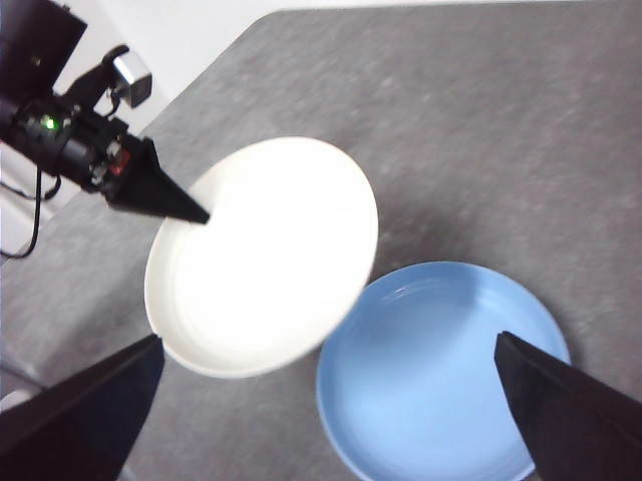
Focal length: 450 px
<question>Horizontal alignment with the white plate at [263, 257] requires moving which way, left or right? Answer in JSON.</question>
<answer>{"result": "left"}</answer>
<question>how far in front of the tool tip is the white plate at [263, 257], along the approach
I need it in m. Answer in JSON.</question>
<answer>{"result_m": 0.232}</answer>
